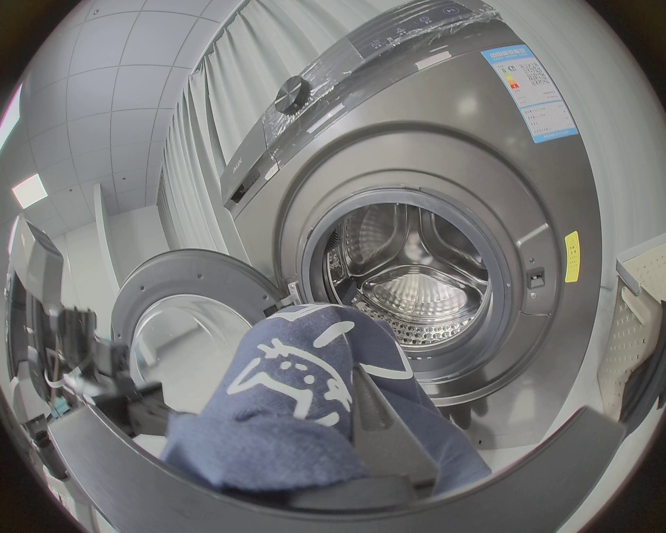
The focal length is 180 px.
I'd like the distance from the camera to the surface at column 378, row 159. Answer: About 19.2 cm from the camera.
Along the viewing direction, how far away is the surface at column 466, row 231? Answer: Approximately 16.4 cm.
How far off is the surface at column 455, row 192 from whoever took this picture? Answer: 16.2 cm.
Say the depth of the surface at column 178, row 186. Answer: Around 148.1 cm.
